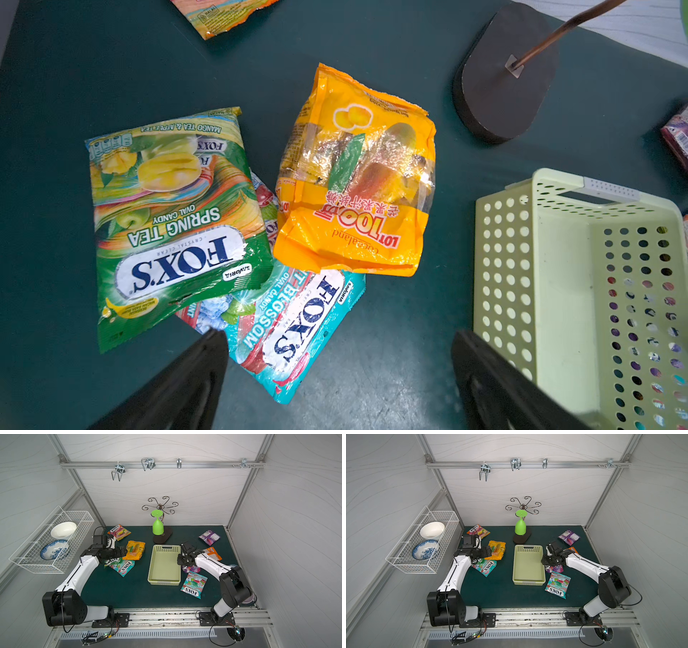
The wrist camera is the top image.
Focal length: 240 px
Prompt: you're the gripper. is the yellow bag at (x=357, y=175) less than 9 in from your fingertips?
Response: Yes.

